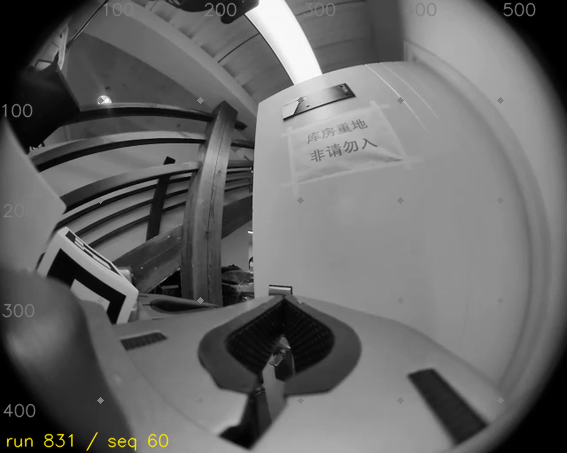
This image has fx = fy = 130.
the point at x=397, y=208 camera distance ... 24.0cm
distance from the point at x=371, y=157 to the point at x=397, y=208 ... 14.3cm
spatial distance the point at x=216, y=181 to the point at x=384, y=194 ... 71.2cm
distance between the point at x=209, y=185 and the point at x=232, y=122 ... 56.2cm
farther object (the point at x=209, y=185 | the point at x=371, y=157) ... the point at x=209, y=185
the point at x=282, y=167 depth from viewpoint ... 39.7cm
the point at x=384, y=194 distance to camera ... 25.7cm
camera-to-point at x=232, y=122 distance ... 76.8cm
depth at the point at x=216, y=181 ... 63.6cm
